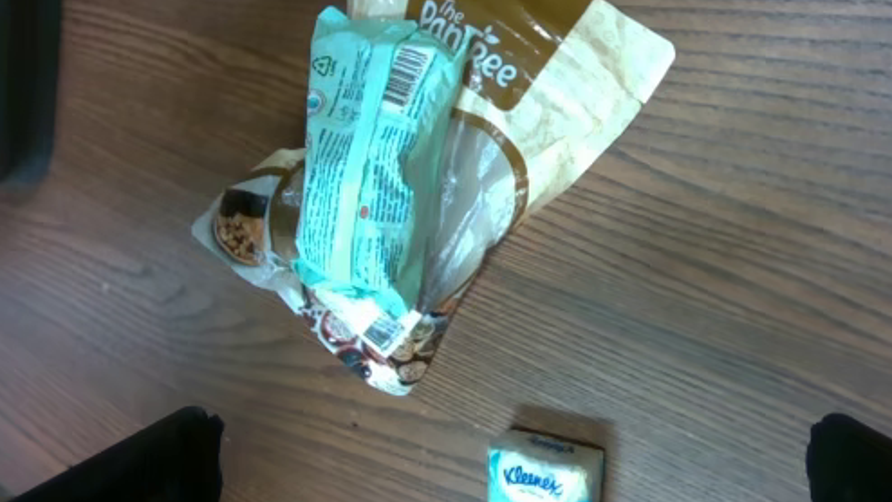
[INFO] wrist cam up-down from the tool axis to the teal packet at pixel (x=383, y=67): Up 0.030 m
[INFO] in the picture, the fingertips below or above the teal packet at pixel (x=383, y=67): Below
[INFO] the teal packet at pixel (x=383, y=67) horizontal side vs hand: Left
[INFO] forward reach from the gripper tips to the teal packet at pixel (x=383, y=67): 0.176 m
